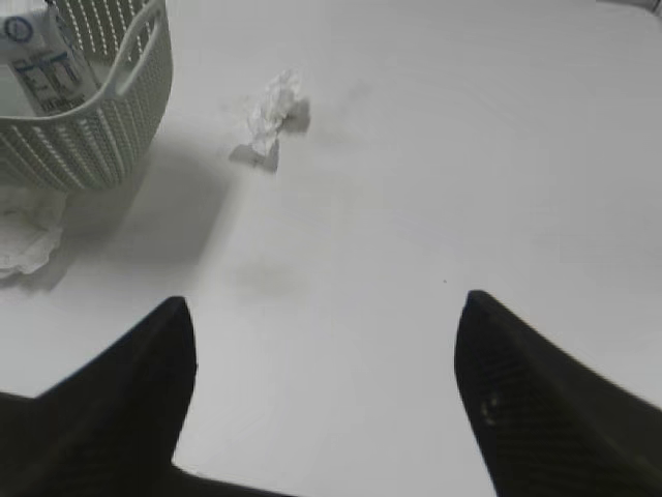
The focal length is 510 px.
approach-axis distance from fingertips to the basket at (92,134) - 19.3 cm.
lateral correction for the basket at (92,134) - Left by 13.1 cm.
